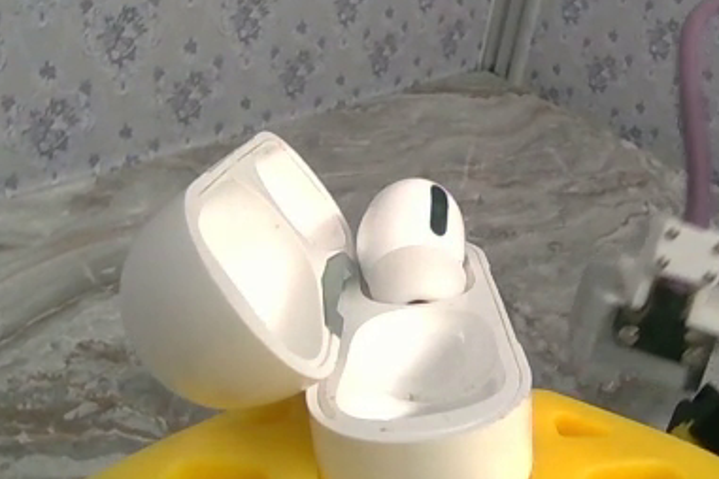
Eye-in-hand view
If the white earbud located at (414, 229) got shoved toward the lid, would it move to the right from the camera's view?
no
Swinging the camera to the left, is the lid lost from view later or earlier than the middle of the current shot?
later
